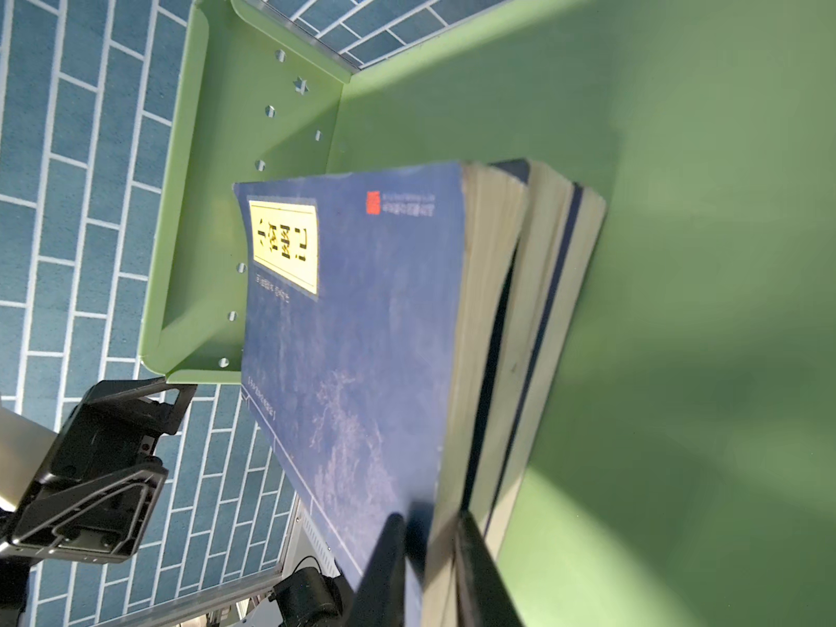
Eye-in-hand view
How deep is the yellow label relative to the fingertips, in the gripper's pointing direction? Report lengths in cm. 9.9 cm in the pointing direction.
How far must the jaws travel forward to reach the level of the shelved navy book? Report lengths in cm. Close to 1.7 cm.
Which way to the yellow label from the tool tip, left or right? Confirmed: left.
